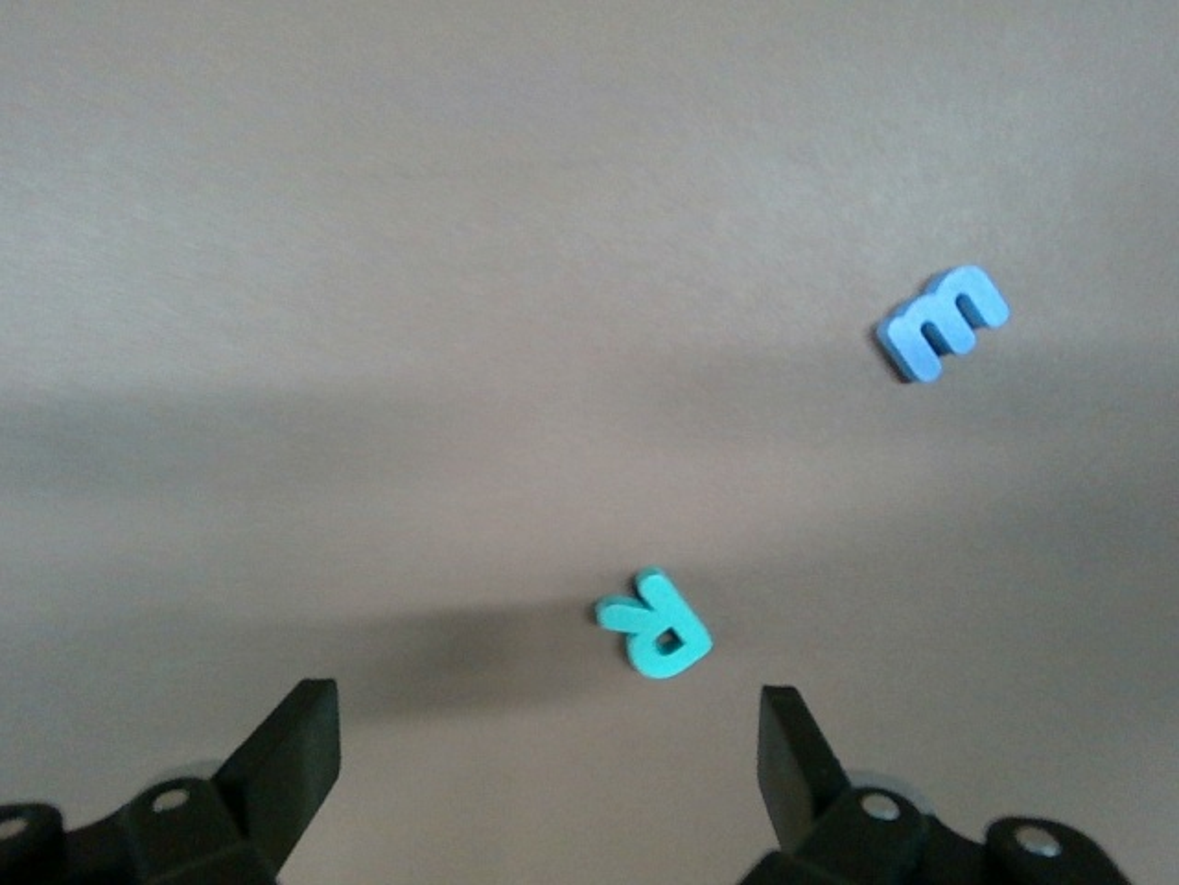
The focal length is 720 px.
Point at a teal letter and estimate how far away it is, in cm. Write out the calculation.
Position in the image: (658, 625)
Endpoints: (630, 596), (685, 670)
Size in the image = sqrt((685 - 630)^2 + (670 - 596)^2) = 92 px
Physical size: about 3.1 cm
Distance from the camera = focal length * physical size / size in the image = 720 * 3.1 / 92 = 24.3 cm
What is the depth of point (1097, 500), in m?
0.250
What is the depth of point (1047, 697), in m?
0.262
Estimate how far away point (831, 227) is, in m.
0.225
